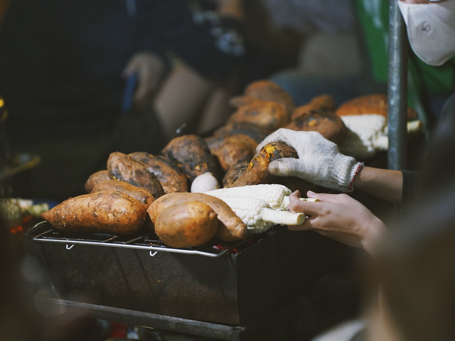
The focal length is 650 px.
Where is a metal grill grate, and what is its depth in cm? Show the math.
Location: (136, 241)
Opposite edges: (27, 232), (255, 241)
Apparent span = √((255 − 27)² + (241 − 232)²) = 228 px
Physical span ≈ 37.3 cm
Depth = focal length × physical span / apparent span = 650 × 37.3 / 228 = 106.3 cm
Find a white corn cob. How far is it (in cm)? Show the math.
Location: (259, 193)
Opposite edges: (205, 192), (319, 200)
Apparent span = √((319 − 205)² + (200 − 192)²) = 114 px
Physical span ≈ 19.5 cm
Depth = focal length × physical span / apparent span = 650 × 19.5 / 114 = 111.2 cm
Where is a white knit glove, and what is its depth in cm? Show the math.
Location: (313, 160)
Opposite edges: (264, 139), (354, 176)
Apparent span = √((354 − 264)² + (176 − 139)²) = 97 px
Physical span ≈ 17.7 cm
Depth = focal length × physical span / apparent span = 650 × 17.7 / 97 = 118.6 cm
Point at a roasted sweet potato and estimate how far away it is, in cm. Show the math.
Location: (97, 214)
Opposite edges: (41, 216), (144, 212)
Apparent span = √((144 − 41)² + (216 − 212)²) = 103 px
Physical span ≈ 17.4 cm
Depth = focal length × physical span / apparent span = 650 × 17.4 / 103 = 109.8 cm
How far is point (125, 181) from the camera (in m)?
1.18
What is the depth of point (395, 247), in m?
0.79
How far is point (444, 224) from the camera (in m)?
0.77
